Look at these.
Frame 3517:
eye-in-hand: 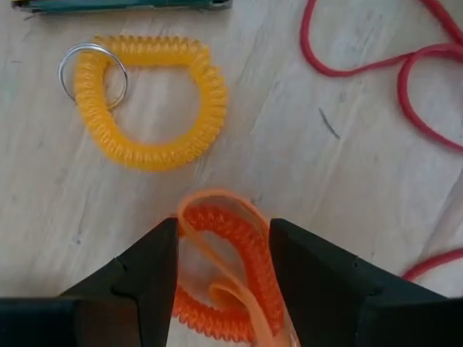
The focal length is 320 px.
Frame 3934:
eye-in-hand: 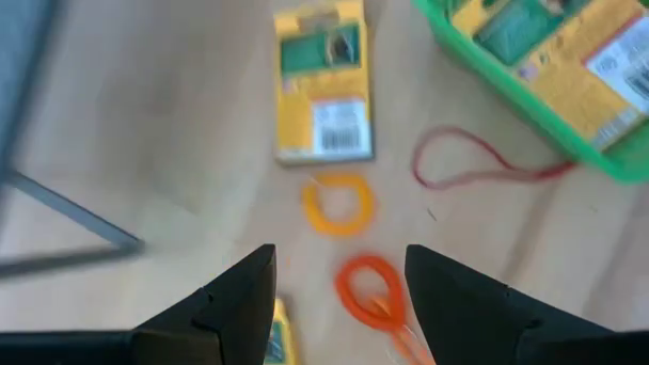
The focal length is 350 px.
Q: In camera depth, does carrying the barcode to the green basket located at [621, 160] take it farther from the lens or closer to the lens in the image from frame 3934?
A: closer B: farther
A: A
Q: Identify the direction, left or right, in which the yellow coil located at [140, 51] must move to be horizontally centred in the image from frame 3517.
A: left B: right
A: B
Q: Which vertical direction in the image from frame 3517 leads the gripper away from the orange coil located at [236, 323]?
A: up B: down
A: A
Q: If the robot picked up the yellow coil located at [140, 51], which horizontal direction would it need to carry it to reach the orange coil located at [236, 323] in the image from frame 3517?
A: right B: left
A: A
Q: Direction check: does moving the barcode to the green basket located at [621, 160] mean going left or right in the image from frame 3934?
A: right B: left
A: A
